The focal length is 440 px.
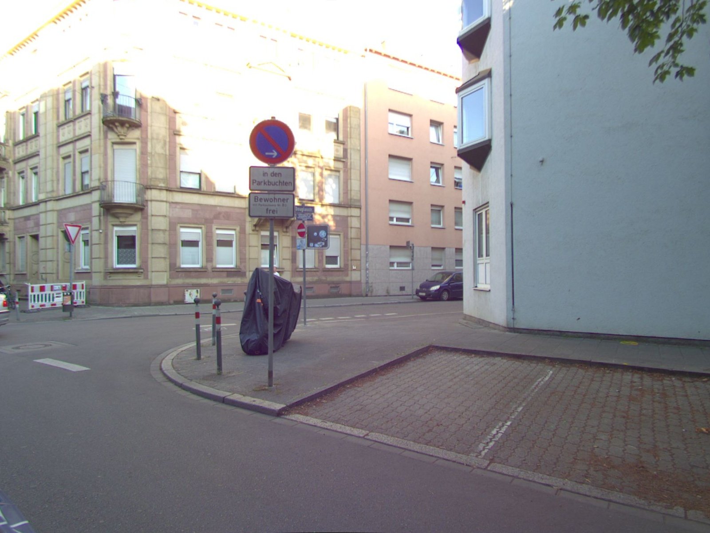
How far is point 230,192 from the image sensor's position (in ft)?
70.7

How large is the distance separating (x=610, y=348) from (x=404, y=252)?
20033 millimetres

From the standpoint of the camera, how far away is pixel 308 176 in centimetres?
2410

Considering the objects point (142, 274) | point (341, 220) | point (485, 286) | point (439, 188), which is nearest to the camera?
point (485, 286)

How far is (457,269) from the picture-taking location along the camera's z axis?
30.7m

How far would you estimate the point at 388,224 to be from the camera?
2692 cm

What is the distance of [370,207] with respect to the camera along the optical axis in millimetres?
26240

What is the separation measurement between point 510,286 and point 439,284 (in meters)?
14.7

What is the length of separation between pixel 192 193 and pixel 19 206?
39.8ft

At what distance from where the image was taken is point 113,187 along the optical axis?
19.0 metres

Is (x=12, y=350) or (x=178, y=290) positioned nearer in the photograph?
(x=12, y=350)

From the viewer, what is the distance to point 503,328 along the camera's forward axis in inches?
402

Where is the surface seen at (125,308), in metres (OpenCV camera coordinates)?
(-9.82, 1.77, 18.55)

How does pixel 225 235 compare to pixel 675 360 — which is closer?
pixel 675 360

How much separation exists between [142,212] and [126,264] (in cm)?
232

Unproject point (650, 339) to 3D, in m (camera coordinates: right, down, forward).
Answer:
(5.46, 1.31, 8.45)

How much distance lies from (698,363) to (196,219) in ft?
61.7

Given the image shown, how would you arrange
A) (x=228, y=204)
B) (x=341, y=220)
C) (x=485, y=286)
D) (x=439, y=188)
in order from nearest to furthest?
(x=485, y=286), (x=228, y=204), (x=341, y=220), (x=439, y=188)

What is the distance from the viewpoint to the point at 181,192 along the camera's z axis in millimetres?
20005

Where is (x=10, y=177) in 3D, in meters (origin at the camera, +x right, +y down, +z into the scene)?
(-19.65, -4.94, 24.40)

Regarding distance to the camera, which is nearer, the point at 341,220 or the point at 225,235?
the point at 225,235

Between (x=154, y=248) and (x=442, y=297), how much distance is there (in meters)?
14.7

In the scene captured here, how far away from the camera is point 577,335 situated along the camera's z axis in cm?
911
